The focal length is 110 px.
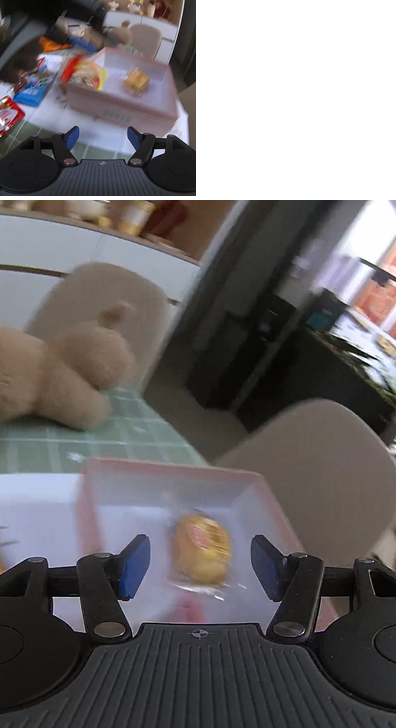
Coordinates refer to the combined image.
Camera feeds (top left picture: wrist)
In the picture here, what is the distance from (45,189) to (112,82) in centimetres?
28.3

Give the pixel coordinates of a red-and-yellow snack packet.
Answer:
(85, 74)

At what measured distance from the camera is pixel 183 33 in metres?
1.88

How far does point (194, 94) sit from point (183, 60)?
98.77 inches

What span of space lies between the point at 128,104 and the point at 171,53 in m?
1.30

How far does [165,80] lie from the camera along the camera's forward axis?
0.26 m

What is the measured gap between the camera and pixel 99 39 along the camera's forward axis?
0.40 meters

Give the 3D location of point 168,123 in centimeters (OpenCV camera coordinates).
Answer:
(11.6, 4.2, 15.4)

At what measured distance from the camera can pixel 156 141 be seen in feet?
0.26

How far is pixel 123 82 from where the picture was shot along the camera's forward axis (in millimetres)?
297

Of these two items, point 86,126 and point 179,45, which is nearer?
point 86,126

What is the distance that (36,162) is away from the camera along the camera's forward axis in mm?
49

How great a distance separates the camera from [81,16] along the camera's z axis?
12.0cm

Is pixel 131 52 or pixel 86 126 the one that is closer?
pixel 86 126

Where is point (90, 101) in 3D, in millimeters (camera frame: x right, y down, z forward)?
(-13, 5, 192)

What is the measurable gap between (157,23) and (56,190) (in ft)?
4.38

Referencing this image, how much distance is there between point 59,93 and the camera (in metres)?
0.27

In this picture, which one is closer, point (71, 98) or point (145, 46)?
point (71, 98)
